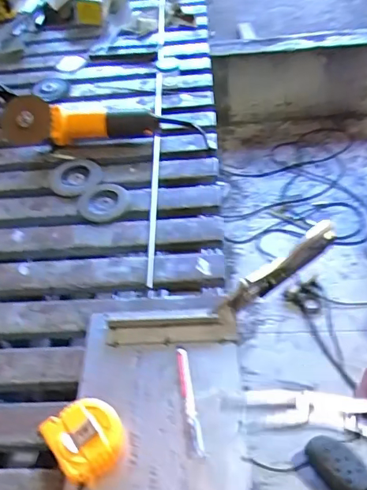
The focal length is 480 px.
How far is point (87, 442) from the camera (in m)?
0.52
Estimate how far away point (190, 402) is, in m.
0.57
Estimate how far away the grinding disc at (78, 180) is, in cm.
87.4
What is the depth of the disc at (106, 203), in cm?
82.4
